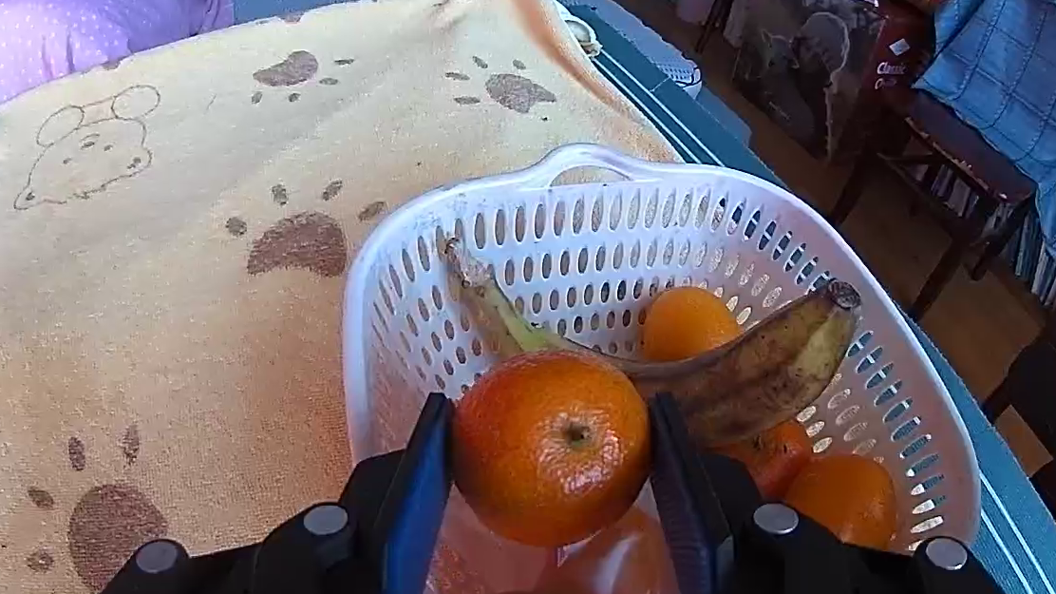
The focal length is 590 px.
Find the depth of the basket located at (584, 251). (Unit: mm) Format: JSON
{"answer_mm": 209}

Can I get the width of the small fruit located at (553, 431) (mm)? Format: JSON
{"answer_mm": 36}

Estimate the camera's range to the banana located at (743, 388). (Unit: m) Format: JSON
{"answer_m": 0.150}

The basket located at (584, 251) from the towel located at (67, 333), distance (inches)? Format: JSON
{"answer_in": 8.8}

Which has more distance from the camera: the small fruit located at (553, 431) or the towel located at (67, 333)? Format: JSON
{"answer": "towel"}

